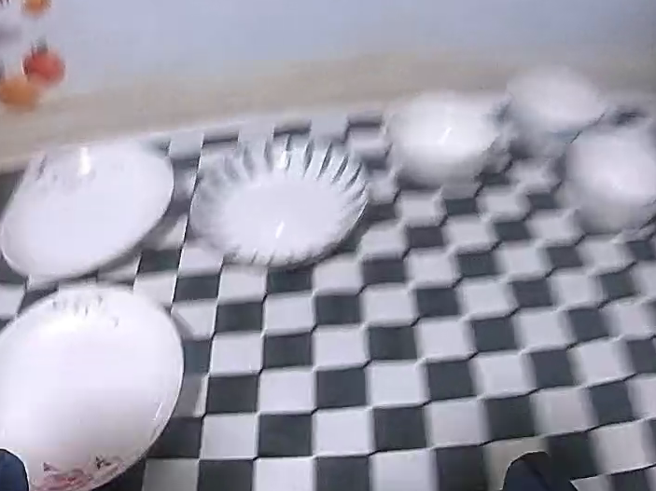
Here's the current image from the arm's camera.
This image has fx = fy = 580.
Of the white bowl at pixel (441, 134) and the patterned plate at pixel (280, 201), the narrower object in reality is the white bowl.
the on-screen vertical direction for getting the white bowl at pixel (441, 134) to the checkered cloth at pixel (363, 395) is down
The horizontal direction the patterned plate at pixel (280, 201) must move in the image to reach the white bowl at pixel (441, 134) is right.
Considering only the image's vertical axis, the way the checkered cloth at pixel (363, 395) lies from the patterned plate at pixel (280, 201) is down.
